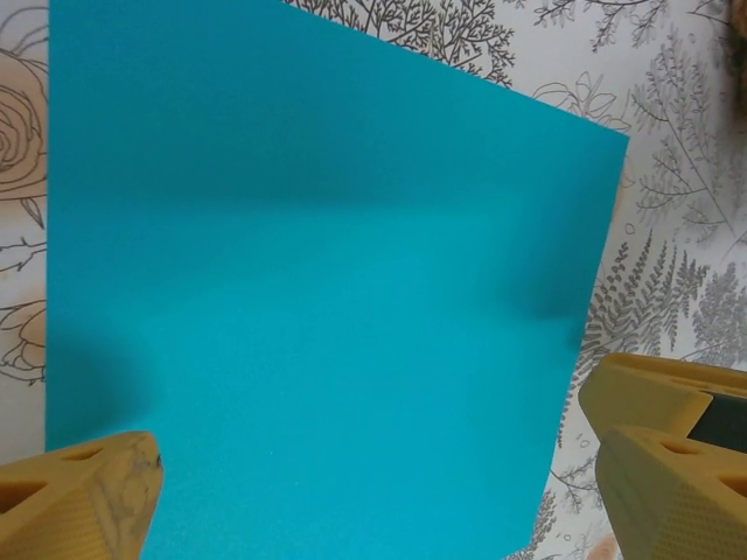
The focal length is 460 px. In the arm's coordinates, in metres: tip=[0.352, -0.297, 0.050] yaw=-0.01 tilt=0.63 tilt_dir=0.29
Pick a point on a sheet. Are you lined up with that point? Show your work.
Sheet: pixel (316, 303)
Going straight down, the gripper lands at: (288, 372)
Offset right in the image ≈ 0.009 m
Offset up in the image ≈ 0.019 m
Image right, in the arm's axes = (cos(yaw), sin(yaw)) = (cos(-0.01), sin(-0.01)) = (1.000, -0.010)
Image up, in the arm's axes = (-sin(yaw), cos(yaw)) = (0.010, 1.000)
Move = offset right · image right + offset up · image up = 0.009 · (1.000, -0.010) + 0.019 · (0.010, 1.000) = (0.009, 0.019) m
Goal = tip + move = (0.352, -0.297) + (0.009, 0.019) = (0.361, -0.278) m
Length of the move = √(0.009² + 0.019²) = 0.021 m
Lined up (within 0.02 m)? 0.021 ≥ 0.02, so no
